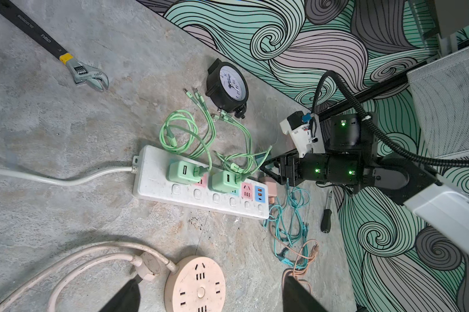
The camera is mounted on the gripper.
Please tell me the depth of the power strip at pixel (246, 203) as seen from the camera.
Answer: It's roughly 41.0 centimeters from the lens.
Is the gripper to the left of the power strip at pixel (246, 203) in the image?
Answer: yes
